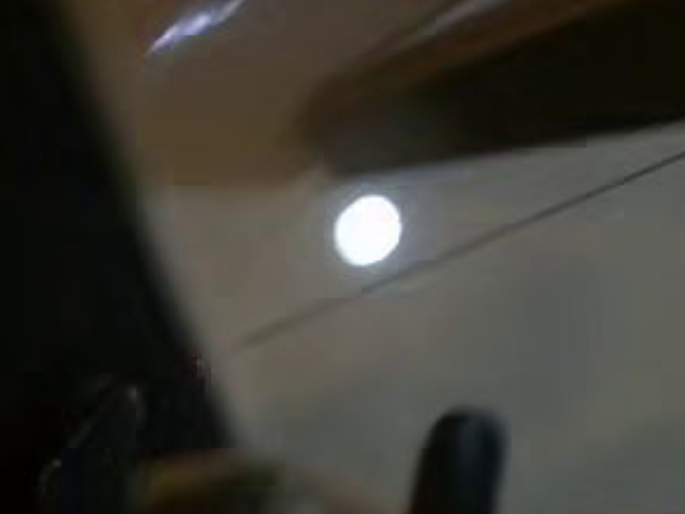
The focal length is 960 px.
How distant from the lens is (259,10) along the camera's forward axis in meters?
0.686

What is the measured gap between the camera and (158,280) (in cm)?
65.3

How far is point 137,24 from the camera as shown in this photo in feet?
2.154

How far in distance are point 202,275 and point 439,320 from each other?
182mm

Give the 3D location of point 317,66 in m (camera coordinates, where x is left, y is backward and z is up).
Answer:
(0.017, -0.698, 0.135)

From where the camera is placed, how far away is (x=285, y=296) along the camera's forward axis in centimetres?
68.4

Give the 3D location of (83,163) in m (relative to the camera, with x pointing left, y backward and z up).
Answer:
(0.170, -0.640, 0.061)

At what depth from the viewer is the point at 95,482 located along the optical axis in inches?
3.69

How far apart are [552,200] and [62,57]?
38.1 cm

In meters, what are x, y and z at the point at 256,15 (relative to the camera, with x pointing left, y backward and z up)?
(0.059, -0.681, 0.167)

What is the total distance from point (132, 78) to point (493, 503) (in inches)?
15.94

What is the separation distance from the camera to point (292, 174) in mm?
691

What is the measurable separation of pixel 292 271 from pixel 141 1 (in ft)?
0.681

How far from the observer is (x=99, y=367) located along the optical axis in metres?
0.635

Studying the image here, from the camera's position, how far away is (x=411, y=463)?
2.308ft

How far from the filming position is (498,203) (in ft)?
2.448

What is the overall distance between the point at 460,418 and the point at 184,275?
0.237m
